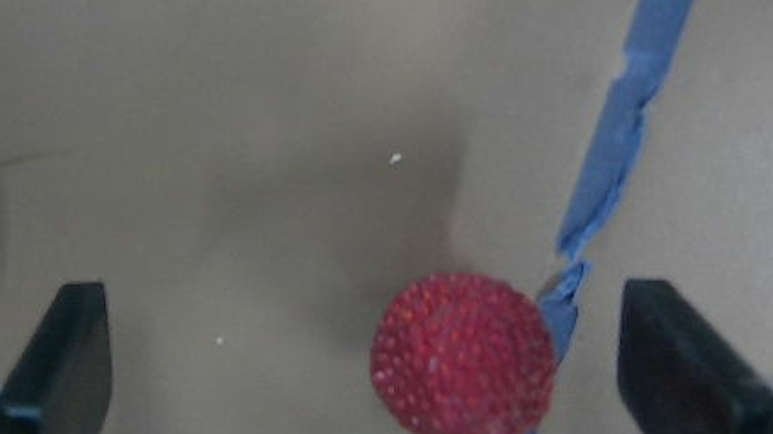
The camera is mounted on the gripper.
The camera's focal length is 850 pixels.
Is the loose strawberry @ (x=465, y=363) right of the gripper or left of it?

right

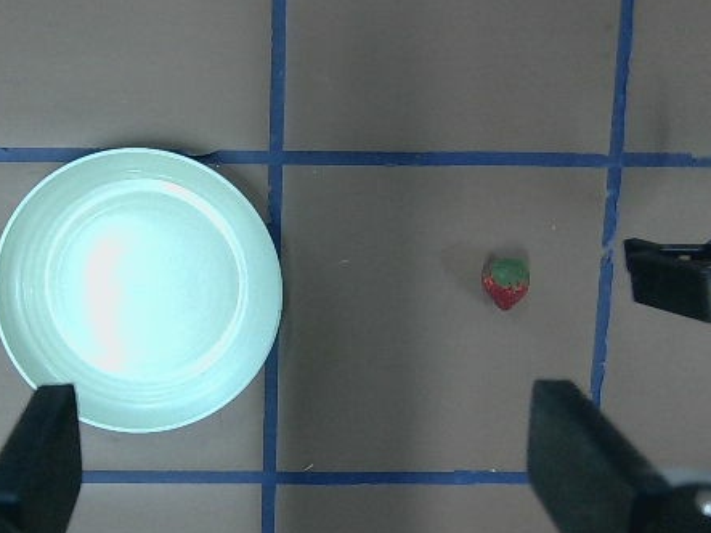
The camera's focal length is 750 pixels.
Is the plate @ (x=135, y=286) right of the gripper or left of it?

left

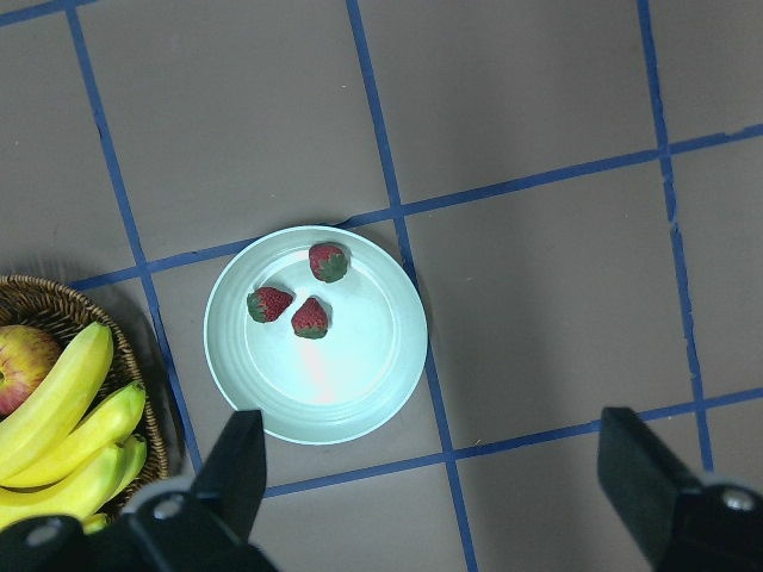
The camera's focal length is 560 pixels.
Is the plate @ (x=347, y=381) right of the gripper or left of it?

left

